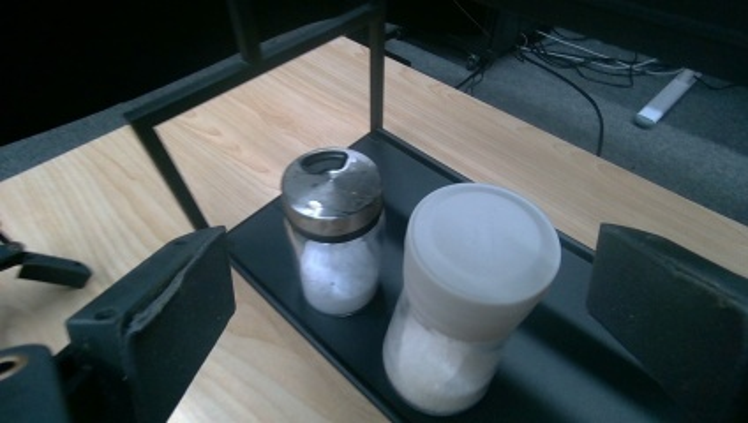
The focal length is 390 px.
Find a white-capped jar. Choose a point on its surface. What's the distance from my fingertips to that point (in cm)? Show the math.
Where the fingertips would meet: pixel (404, 234), depth ≈ 11.2 cm
White-capped jar: pixel (473, 291), depth ≈ 12.6 cm
Forward = object depth − fingertip depth = 12.6 − 11.2 = 1.4 cm
Right of the fingertips ≈ 2.4 cm
Down from the fingertips ≈ 2.0 cm
Total distance = √(forward² + right² + down²) = √(1.4² + 2.4² + 2.0²) = 3.4 cm
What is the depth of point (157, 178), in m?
0.36
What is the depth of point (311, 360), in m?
0.25
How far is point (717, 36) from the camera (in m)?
0.17
